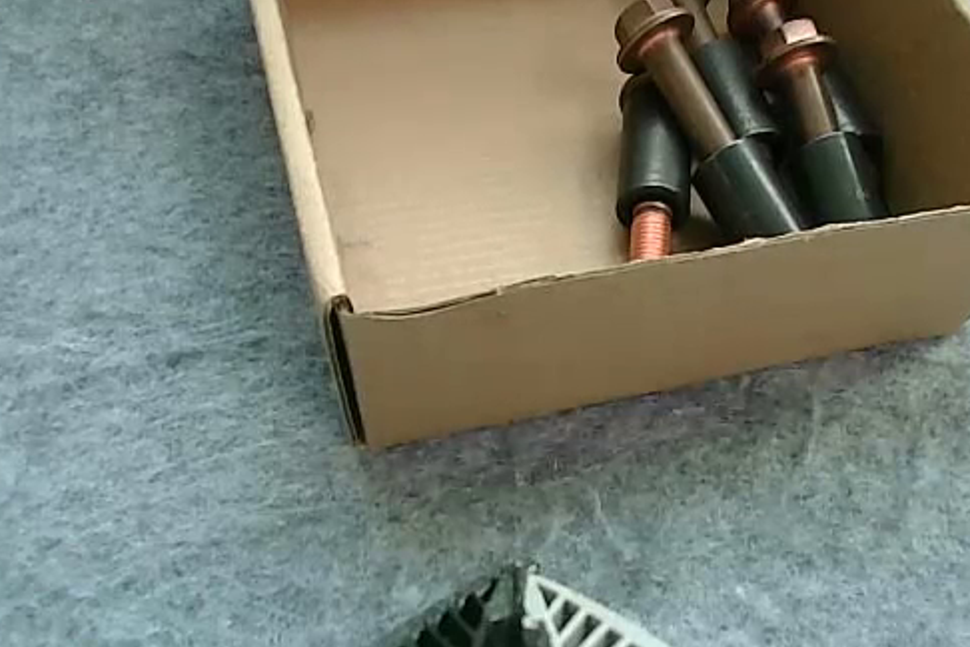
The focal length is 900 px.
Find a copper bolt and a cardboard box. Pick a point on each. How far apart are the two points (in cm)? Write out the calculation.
Copper bolt: pixel (761, 4), depth ~ 25.0 cm
Cardboard box: pixel (446, 104), depth ~ 23.9 cm
Offset in the image plane ~ 9.1 cm
Depth offset = 25.0 - 23.9 = 1.1 cm
Total distance = sqrt(offset in the image plane**2 + depth offset**2) = sqrt(9.1**2 + 1.1**2) = 9.2 cm
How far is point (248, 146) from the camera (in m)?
0.230
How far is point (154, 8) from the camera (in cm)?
25.0
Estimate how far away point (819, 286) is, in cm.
18.5
